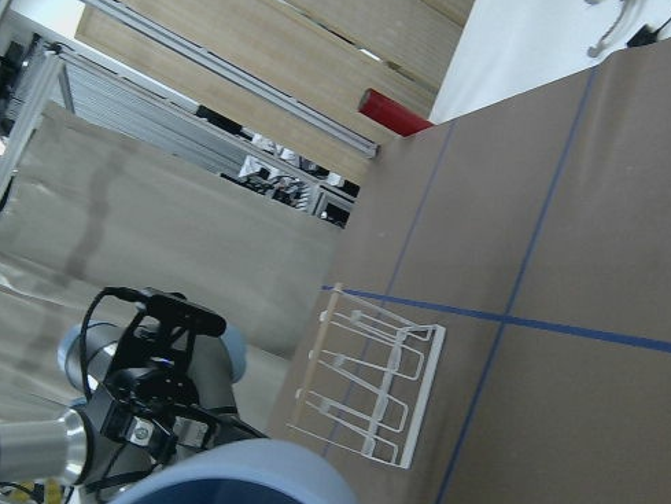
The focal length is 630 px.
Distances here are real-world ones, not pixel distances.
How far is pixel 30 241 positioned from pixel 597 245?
67.48 inches

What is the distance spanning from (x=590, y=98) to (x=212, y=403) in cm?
68.5

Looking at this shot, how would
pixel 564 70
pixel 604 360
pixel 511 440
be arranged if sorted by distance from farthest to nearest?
pixel 564 70, pixel 511 440, pixel 604 360

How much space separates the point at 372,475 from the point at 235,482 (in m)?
0.861

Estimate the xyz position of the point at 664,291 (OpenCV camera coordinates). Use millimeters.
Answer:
(341, 41, 659)

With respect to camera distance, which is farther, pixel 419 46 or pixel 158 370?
pixel 419 46

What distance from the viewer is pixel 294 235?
86.41 inches

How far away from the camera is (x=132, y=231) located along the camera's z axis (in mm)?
2030

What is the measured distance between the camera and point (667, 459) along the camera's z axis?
0.574 m

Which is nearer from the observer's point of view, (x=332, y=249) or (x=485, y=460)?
(x=485, y=460)

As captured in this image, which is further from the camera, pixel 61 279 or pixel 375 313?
pixel 61 279

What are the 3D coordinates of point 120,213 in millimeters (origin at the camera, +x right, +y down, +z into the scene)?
(-689, -123, 2023)

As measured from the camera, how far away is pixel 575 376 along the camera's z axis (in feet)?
2.367

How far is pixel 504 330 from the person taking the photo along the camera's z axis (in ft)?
2.898

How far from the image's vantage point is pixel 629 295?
70.1 centimetres

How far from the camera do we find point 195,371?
0.656m

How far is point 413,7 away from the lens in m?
2.190

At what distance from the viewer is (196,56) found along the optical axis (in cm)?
149.0

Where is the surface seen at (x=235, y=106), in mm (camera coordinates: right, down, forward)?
(-319, -463, 2028)

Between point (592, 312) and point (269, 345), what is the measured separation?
1.519 metres

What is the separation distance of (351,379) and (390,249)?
0.298 m

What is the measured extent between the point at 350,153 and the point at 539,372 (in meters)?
1.481

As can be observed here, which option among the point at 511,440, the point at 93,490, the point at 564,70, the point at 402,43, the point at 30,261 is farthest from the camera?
the point at 402,43
